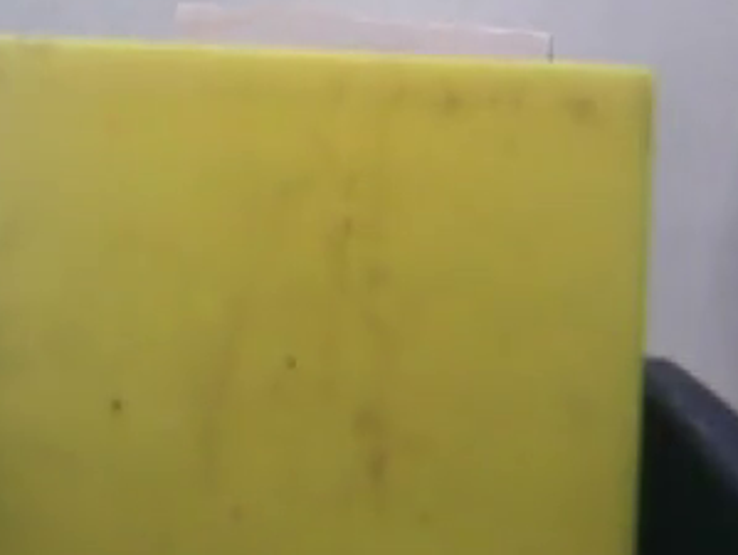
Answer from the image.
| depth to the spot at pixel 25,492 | 10 centimetres. |
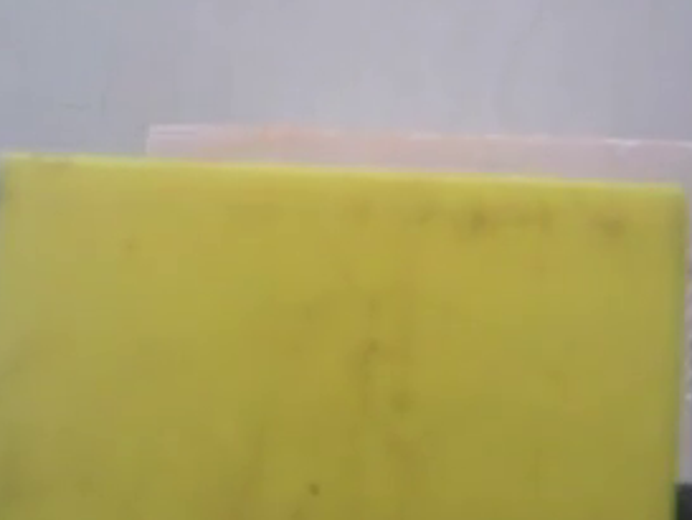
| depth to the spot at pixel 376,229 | 10 centimetres. |
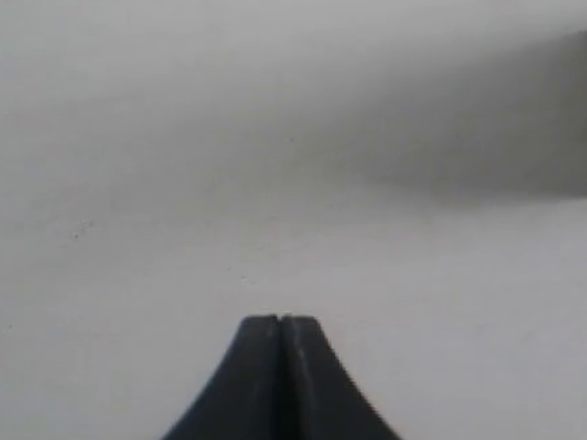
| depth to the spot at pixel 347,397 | 9 centimetres. |
